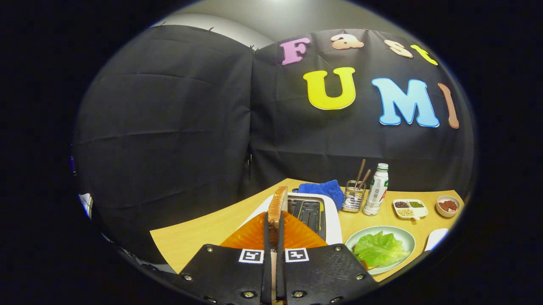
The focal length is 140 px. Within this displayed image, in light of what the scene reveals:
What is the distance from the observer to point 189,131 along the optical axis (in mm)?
664

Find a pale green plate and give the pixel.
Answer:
(404, 239)

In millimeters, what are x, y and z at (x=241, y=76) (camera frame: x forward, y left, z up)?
(914, 280, 756)

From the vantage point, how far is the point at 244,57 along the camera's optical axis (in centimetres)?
89.8

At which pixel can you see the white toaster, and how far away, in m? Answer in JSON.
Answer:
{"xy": [335, 220], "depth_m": 0.148}

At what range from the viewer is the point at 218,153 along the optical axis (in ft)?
2.78

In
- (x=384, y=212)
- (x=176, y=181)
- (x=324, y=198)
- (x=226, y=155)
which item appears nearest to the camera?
(x=324, y=198)

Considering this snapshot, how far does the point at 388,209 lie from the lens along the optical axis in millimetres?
358

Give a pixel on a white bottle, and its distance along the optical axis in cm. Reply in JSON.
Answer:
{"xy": [376, 195], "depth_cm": 34.1}

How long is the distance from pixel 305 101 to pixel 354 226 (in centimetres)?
76.2

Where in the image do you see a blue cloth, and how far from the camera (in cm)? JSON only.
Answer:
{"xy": [326, 188], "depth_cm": 49.3}

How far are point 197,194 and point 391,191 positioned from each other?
3.588ft

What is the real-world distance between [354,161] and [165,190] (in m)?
1.01

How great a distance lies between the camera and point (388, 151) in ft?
1.63

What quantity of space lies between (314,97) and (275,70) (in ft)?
1.49

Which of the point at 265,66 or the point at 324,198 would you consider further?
the point at 265,66

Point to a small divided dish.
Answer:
(410, 208)

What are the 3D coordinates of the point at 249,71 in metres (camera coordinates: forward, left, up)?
(0.966, 0.231, 0.862)

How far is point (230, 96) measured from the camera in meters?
0.87

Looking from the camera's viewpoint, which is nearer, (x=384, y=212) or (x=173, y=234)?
(x=173, y=234)

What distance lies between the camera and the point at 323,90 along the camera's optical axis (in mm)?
678

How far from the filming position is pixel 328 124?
2.256 feet
